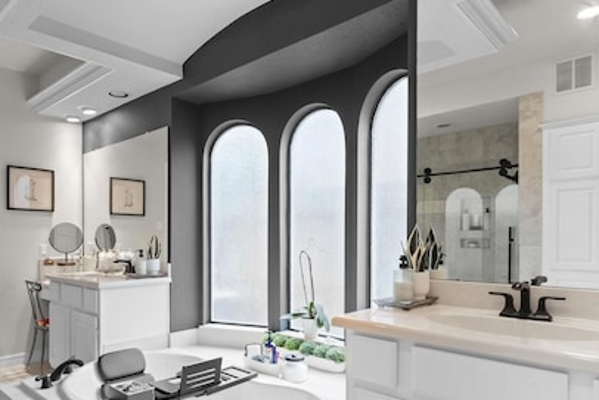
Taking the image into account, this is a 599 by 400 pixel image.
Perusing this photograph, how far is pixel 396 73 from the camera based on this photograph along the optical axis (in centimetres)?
287

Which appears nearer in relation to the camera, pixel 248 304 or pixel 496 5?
pixel 496 5

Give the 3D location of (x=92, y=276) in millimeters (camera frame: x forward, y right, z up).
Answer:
(3738, -1775, -657)

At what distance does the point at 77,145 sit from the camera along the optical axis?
467cm

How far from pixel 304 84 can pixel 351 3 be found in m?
0.97

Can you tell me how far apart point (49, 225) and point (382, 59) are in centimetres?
348

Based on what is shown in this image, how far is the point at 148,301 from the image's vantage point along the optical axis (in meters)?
3.52

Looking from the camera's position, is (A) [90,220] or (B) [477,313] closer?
(B) [477,313]

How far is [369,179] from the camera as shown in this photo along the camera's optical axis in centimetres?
307

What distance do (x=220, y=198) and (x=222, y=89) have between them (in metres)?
0.92

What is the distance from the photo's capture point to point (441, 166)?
2.10m

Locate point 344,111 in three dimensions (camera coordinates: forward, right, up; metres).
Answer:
(3.14, 0.29, 0.57)

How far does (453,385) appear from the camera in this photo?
140 cm

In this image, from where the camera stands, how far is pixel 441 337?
4.62 feet

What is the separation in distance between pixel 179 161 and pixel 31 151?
1.67 m

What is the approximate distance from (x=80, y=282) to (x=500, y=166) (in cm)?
299

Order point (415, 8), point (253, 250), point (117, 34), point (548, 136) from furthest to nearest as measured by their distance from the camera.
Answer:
point (253, 250), point (117, 34), point (415, 8), point (548, 136)

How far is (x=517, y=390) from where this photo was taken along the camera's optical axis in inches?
50.9

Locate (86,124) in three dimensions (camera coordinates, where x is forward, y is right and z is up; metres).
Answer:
(4.70, -2.23, 0.77)

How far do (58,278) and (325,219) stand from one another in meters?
2.27

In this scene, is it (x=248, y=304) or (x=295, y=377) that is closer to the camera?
(x=295, y=377)

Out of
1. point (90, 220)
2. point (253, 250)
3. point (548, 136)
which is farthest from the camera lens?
point (90, 220)

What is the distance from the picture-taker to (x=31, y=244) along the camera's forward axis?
4.22 meters
